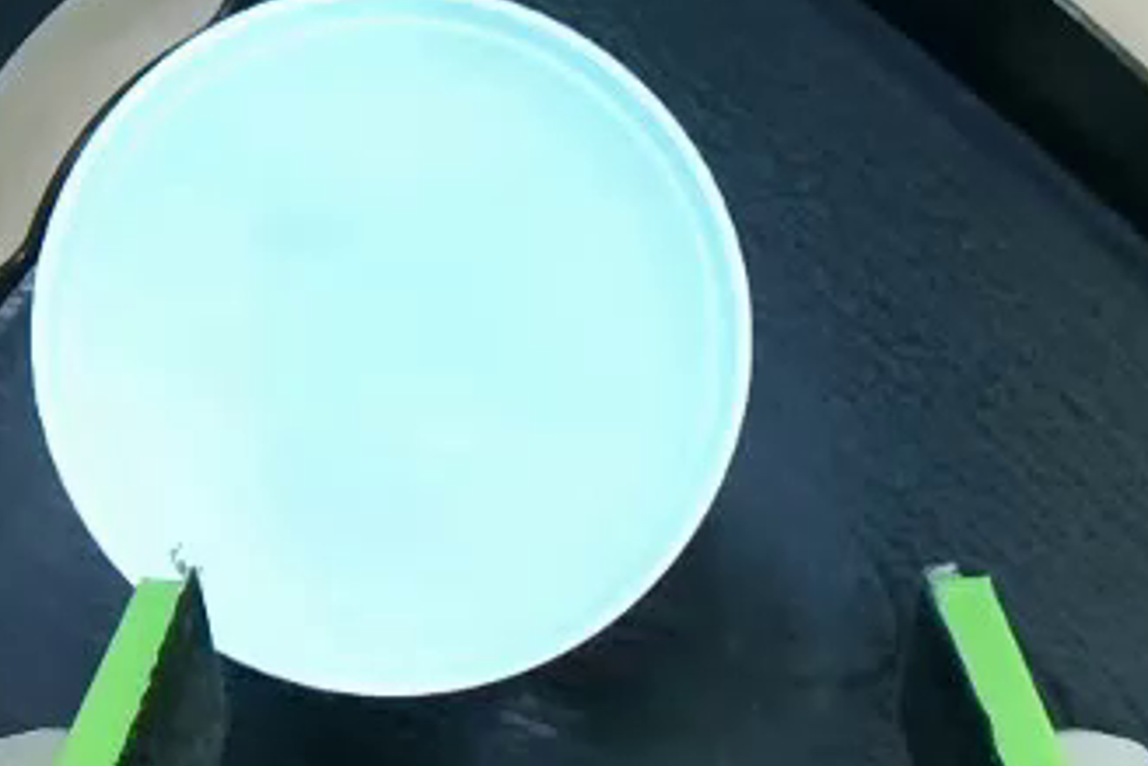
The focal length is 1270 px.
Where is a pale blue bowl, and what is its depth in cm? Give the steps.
Location: (393, 327)
Edge pixels: (105, 120), (679, 551)
Size in the image = √((679 − 105)² + (551 − 120)²) = 718 px
True size ≈ 11.2 cm
Depth = focal length × true size / size in the image = 1270 × 11.2 / 718 = 19.8 cm
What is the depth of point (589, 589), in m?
0.188
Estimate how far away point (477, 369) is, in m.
0.192
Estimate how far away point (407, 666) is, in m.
0.182
